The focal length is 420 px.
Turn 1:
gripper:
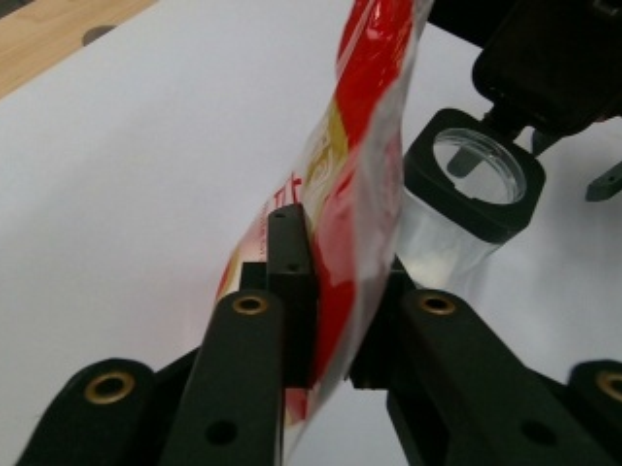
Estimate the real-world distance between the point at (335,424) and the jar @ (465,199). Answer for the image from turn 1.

13.5cm

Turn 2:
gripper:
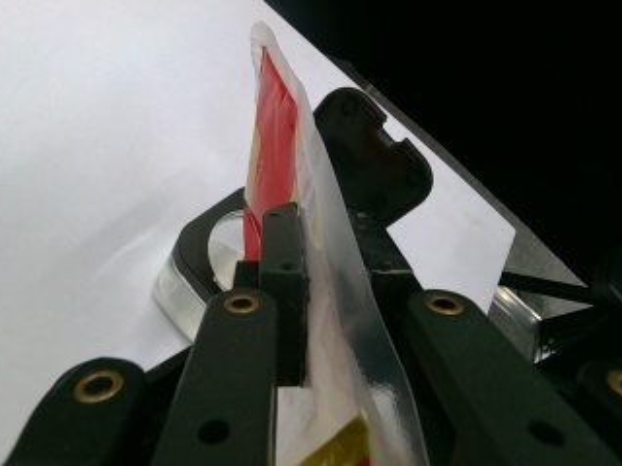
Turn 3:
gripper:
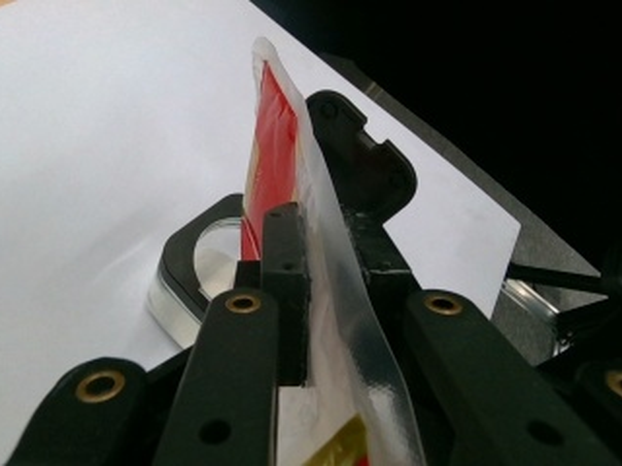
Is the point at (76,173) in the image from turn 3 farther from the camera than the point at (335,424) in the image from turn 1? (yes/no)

yes

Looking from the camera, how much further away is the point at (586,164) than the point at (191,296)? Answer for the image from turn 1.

18.1cm

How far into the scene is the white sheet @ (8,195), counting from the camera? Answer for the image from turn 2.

25.5cm

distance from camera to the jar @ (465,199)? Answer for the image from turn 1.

22.3cm

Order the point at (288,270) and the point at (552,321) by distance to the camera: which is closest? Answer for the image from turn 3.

the point at (288,270)

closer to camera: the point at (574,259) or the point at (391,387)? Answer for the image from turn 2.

the point at (391,387)

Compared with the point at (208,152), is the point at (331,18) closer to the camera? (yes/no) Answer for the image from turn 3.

no

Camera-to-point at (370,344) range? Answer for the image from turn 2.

7.7cm

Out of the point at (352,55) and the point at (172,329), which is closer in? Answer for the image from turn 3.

the point at (172,329)

